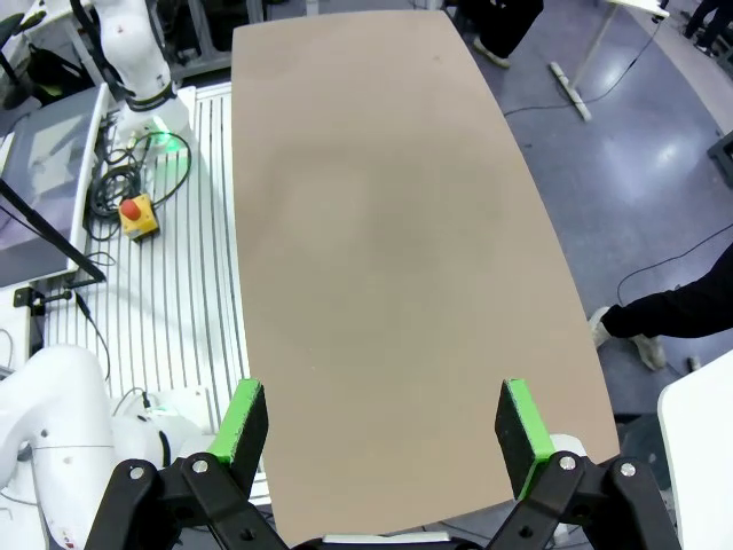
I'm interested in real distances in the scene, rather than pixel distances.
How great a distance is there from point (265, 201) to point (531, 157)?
1.659m

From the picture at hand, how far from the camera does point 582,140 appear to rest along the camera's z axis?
2.029 metres

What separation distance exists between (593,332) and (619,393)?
303 millimetres

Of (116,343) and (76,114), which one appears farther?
(76,114)

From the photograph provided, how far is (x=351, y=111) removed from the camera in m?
0.834

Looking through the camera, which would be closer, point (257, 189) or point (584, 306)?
point (257, 189)

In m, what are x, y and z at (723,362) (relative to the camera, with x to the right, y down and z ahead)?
(0.808, 0.177, 0.683)

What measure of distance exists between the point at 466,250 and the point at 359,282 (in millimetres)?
203

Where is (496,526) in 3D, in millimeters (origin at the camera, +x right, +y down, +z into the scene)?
(489, 925, 1352)

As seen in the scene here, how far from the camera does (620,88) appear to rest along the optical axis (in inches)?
88.24

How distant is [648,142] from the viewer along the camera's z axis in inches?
81.63

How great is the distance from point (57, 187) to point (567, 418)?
1245 mm

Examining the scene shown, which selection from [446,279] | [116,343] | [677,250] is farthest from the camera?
[677,250]

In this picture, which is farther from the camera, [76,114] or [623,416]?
[623,416]

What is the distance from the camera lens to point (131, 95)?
792 mm

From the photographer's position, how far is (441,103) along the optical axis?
33.80 inches

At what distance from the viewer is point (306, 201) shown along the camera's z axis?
0.750 meters

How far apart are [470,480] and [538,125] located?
202.6 cm

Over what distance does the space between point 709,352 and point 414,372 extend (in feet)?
6.429

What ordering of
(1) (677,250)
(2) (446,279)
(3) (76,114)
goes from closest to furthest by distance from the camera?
(2) (446,279) < (3) (76,114) < (1) (677,250)

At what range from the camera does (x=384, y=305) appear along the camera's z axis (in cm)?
68.7

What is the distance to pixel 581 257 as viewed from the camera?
1.757 m

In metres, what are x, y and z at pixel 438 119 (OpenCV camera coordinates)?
(0.149, -0.355, 0.839)
